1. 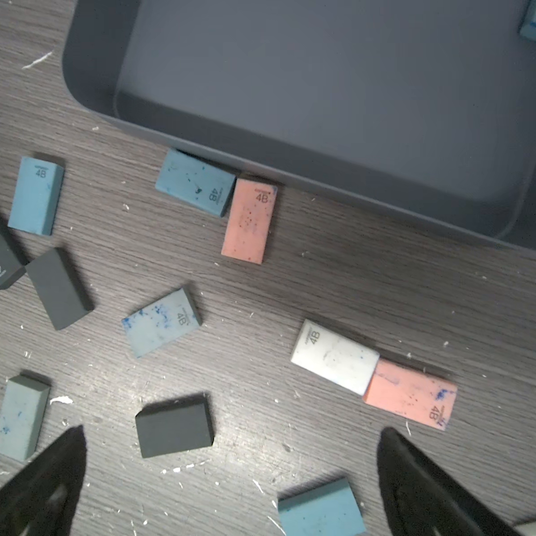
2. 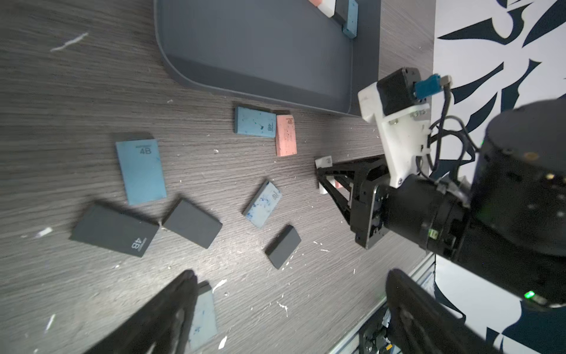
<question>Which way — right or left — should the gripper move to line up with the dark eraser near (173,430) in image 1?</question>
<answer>Left</answer>
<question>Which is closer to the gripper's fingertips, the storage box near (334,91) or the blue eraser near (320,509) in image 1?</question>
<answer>The blue eraser</answer>
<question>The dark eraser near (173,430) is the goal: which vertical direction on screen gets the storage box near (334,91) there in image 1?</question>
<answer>Down</answer>
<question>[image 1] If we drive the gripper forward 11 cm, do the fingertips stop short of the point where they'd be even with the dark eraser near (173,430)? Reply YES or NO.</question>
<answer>NO</answer>
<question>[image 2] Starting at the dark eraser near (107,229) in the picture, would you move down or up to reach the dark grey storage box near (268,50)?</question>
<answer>Up</answer>
